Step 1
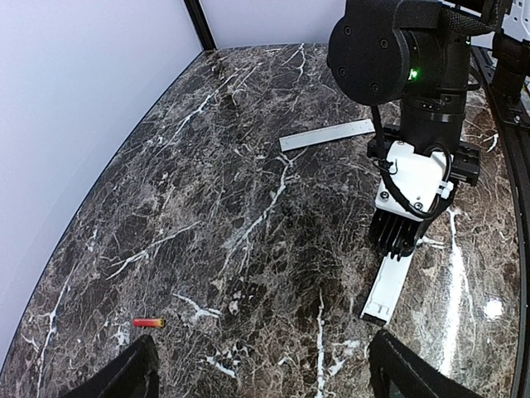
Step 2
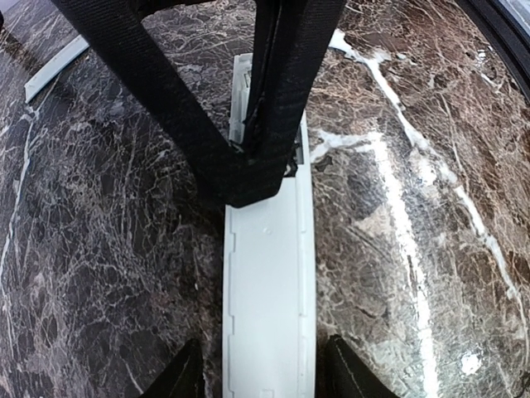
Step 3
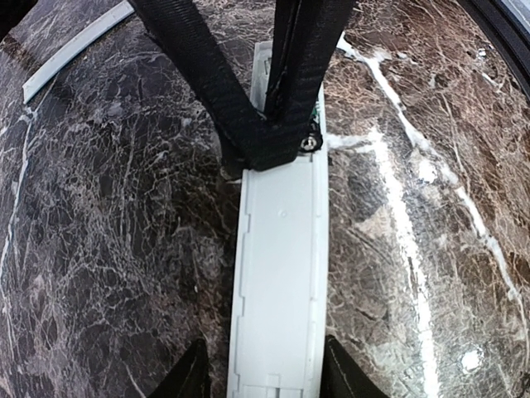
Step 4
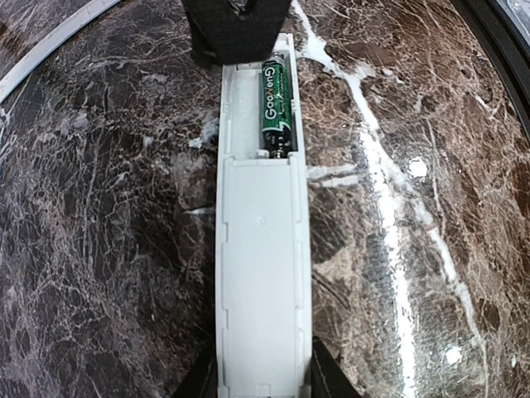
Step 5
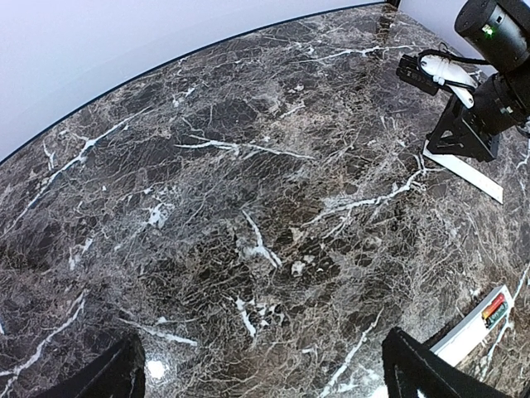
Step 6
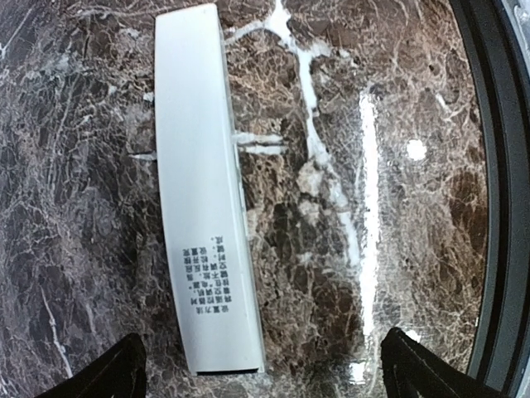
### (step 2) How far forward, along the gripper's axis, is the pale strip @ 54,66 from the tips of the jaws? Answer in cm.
That'd be 14.3 centimeters.

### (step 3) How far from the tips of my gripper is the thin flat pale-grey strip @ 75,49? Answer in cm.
Distance is 24.4 centimeters.

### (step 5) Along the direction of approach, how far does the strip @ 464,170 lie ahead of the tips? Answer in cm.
About 25.6 centimeters.

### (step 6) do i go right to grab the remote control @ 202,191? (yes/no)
No

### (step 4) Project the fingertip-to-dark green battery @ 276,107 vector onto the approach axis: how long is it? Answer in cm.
4.0 centimeters or so.

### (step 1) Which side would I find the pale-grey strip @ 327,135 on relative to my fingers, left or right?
Pretty sure it's right.

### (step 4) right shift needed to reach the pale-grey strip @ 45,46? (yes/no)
No

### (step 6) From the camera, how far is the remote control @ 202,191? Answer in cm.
It's roughly 9.7 centimeters from the lens.

